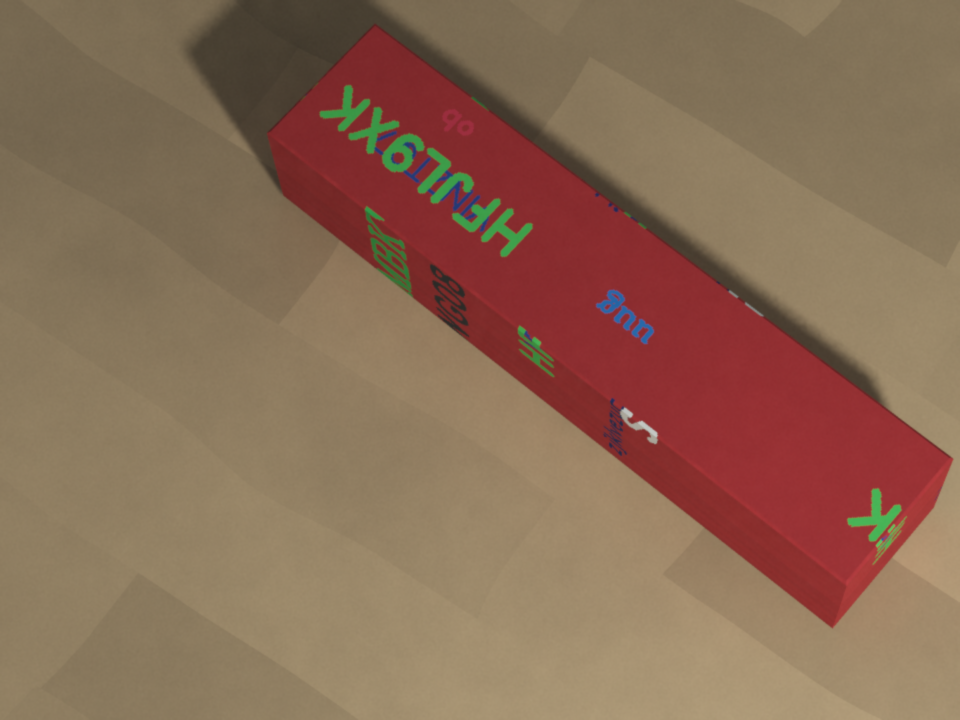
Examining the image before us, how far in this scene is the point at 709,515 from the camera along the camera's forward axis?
615 millimetres

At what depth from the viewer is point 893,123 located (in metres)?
0.667

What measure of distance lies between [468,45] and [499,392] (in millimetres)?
102

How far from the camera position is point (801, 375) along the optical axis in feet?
1.971

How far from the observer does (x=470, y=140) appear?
0.628 meters

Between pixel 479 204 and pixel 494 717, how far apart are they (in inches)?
5.00

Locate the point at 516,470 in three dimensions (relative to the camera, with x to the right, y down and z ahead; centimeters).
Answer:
(0.9, 2.8, 63.5)

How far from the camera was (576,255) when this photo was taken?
0.615 meters

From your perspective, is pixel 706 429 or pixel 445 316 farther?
pixel 445 316

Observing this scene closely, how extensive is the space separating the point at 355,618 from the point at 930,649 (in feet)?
0.468

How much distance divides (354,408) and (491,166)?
0.073m

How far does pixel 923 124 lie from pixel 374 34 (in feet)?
0.492

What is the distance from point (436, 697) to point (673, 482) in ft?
0.259

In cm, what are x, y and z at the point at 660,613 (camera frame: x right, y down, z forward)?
(4.5, 6.3, 61.9)

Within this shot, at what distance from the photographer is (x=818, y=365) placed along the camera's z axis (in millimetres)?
602

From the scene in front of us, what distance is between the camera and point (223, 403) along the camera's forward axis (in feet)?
2.117

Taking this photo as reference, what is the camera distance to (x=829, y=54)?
2.218 feet

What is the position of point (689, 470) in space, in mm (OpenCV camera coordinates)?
(50, 27, 599)

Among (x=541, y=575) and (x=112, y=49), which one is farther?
(x=112, y=49)

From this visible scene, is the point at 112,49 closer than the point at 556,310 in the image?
No

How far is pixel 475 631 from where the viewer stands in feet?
2.033
